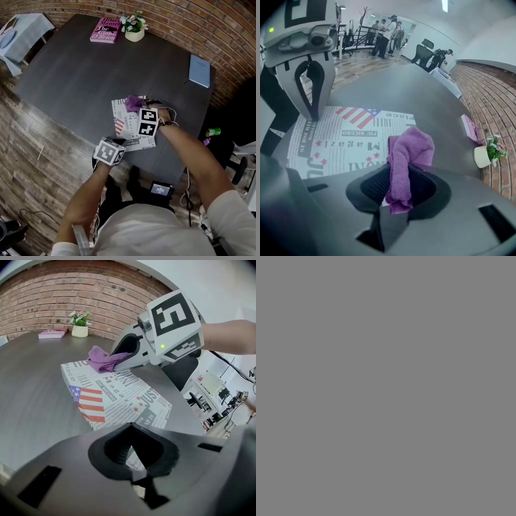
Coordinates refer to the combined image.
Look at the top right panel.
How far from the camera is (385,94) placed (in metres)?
0.237

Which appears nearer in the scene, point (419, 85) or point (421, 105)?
point (421, 105)

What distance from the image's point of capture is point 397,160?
0.315 ft

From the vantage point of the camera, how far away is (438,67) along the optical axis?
1105 millimetres

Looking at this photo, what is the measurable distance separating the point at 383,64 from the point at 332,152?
2.742 m

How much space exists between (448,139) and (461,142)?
0.382 ft

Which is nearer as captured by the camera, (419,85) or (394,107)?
(394,107)

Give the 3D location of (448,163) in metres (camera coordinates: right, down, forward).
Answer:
(0.191, 0.116, 0.183)

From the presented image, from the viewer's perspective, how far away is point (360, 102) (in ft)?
0.647

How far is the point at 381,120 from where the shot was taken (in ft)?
0.490

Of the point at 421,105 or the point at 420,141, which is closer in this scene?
the point at 420,141

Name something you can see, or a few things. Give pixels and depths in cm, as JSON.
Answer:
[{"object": "book", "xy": [350, 135], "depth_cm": 12.1}, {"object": "purple cloth", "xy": [410, 150], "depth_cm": 10.3}]

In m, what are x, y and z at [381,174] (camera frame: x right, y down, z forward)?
(-0.009, 0.052, 0.077)

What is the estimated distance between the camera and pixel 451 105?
15.14 inches

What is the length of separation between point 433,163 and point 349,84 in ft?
1.128

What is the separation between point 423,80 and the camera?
40.9 centimetres

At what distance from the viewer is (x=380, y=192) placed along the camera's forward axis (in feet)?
0.245

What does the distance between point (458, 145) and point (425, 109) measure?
8.31 inches
